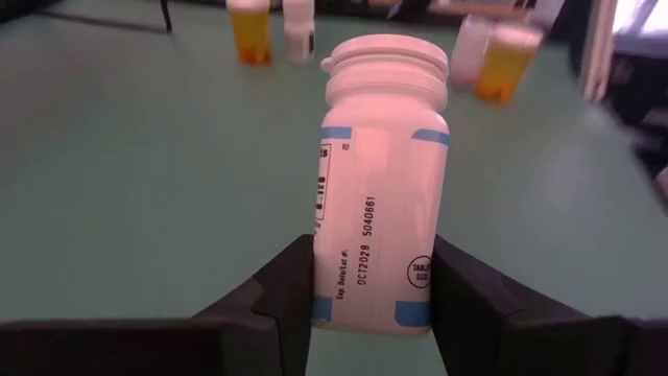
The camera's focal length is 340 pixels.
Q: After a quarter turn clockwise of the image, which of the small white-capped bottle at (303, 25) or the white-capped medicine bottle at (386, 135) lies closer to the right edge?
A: The small white-capped bottle.
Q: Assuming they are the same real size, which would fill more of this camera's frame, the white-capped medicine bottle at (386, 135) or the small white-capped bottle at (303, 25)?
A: The white-capped medicine bottle.
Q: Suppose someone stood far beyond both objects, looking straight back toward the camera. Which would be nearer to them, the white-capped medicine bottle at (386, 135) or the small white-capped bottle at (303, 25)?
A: The small white-capped bottle.
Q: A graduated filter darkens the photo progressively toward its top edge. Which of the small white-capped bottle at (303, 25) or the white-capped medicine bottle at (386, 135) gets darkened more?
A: The small white-capped bottle.
